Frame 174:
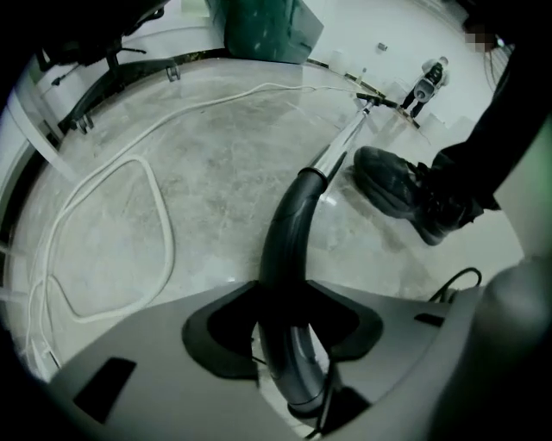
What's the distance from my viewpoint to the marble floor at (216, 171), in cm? 13.7 centimeters
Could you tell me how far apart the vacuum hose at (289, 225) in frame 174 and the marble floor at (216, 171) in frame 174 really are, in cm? 10.7 centimeters
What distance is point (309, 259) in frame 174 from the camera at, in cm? 12.0 centimeters
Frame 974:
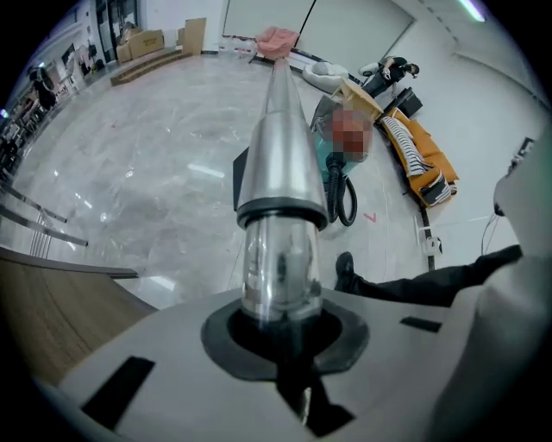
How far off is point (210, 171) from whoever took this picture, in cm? 66.2 centimeters
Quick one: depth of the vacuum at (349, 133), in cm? 46.0 centimeters
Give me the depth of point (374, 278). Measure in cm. 73.5 centimeters
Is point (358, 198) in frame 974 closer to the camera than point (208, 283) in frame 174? no
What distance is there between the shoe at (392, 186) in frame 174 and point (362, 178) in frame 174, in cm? 4.4 centimeters
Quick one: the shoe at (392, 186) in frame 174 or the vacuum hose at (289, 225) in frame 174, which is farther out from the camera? the shoe
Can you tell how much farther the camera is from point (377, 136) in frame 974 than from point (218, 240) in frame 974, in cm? 109.8 centimeters
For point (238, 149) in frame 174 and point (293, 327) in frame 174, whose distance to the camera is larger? point (238, 149) in frame 174
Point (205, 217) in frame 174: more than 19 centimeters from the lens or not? no
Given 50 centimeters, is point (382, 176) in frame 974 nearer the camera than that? no
